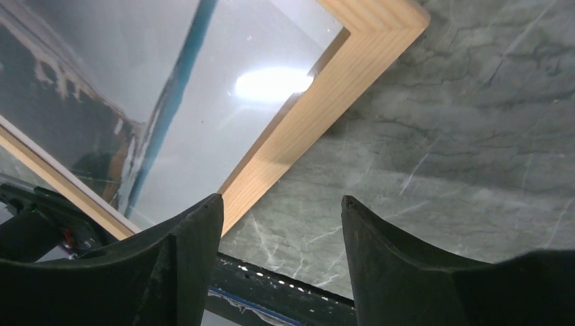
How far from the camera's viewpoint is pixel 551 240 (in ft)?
0.482

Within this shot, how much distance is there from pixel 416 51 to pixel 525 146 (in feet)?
0.210

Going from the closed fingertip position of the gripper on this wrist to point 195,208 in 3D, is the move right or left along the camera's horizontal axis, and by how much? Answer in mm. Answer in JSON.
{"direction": "left", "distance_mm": 33}

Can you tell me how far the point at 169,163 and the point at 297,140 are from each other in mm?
124

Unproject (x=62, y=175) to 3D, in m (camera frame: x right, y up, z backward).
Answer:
(-0.244, -0.015, -0.308)

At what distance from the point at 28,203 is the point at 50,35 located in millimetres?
309

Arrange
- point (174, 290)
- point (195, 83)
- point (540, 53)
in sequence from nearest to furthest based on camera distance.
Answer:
point (174, 290), point (540, 53), point (195, 83)

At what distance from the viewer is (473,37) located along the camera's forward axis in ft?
0.377

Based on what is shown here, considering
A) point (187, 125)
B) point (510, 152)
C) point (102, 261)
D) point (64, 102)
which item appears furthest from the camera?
point (64, 102)

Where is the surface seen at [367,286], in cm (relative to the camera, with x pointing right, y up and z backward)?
(2.4, -4.0, -9.5)

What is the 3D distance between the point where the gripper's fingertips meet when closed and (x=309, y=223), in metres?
0.070

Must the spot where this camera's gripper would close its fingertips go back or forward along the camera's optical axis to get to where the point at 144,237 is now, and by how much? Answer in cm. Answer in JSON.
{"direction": "back", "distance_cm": 6.1}

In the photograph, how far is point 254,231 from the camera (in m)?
0.244

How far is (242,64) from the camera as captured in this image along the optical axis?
15.4cm

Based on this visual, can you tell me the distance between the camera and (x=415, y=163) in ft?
0.505

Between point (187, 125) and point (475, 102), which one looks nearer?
point (475, 102)

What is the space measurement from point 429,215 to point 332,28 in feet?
0.378

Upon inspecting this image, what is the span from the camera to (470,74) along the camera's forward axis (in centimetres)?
12.2

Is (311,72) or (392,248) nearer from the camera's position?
(392,248)

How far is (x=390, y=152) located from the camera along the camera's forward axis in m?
0.156

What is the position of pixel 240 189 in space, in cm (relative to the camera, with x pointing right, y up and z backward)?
(-3.4, -1.8, -19.1)

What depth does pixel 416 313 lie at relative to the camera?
0.060 meters

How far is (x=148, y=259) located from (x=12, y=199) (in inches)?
19.68

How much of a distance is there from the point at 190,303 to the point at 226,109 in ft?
0.355

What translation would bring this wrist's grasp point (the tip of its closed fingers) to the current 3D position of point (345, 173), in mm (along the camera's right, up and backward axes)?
(37, 12, -26)

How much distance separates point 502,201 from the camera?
14.6 centimetres

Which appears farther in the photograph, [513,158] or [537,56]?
[513,158]
